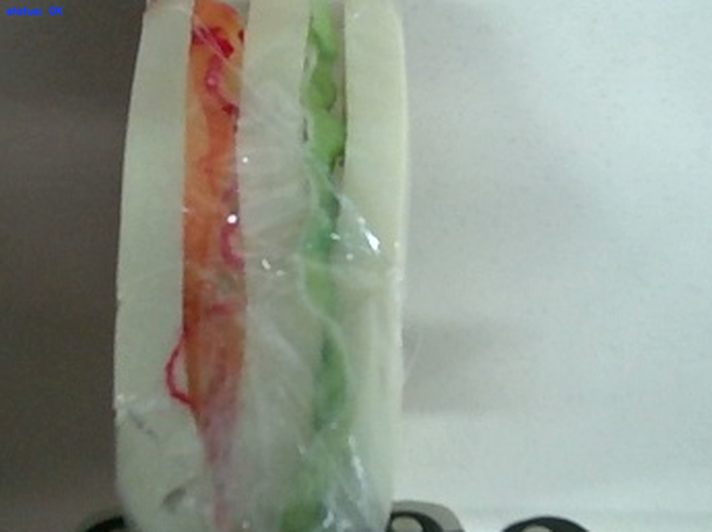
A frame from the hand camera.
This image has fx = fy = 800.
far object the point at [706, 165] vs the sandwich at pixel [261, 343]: point at [706, 165]
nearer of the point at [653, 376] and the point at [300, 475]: point at [300, 475]
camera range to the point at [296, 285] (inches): 4.6
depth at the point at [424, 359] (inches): 8.9
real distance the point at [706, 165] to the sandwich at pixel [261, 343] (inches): 5.6
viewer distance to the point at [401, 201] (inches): 5.0
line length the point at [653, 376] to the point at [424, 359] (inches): 2.6
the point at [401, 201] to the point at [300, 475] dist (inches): 1.8
